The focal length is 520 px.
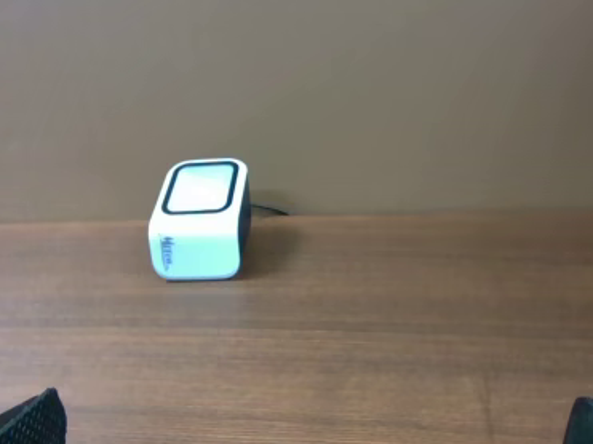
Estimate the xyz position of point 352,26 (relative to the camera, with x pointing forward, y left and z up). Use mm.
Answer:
(546, -59, 206)

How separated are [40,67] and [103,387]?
40.9cm

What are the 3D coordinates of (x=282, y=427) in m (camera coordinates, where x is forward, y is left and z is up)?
(0.333, 0.009, -0.133)

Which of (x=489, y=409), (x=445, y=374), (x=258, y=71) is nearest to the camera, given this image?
(x=489, y=409)

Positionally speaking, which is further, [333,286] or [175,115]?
[175,115]

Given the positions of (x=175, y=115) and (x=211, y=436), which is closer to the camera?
(x=211, y=436)

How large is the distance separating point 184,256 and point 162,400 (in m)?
0.17

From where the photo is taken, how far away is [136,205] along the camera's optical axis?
674 mm

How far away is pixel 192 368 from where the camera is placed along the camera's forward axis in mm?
396

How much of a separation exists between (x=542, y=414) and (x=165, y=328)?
0.30m

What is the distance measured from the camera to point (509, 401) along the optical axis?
1.088 feet

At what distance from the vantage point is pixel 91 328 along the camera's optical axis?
459 mm

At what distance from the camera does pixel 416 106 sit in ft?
1.88

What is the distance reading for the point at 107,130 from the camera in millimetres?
636

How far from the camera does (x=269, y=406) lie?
351 mm

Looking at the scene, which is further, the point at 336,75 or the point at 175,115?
the point at 175,115

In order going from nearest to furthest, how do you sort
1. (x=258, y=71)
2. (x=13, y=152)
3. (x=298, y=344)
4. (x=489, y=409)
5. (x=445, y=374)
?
(x=489, y=409) < (x=445, y=374) < (x=298, y=344) < (x=258, y=71) < (x=13, y=152)

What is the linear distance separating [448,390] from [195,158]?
0.41 meters

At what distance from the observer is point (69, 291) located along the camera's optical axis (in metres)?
0.52

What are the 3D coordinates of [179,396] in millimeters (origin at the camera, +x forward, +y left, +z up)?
(368, 82, -124)

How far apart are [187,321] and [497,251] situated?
1.016 feet

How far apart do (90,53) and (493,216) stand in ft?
1.63

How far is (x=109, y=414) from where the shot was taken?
1.176 ft
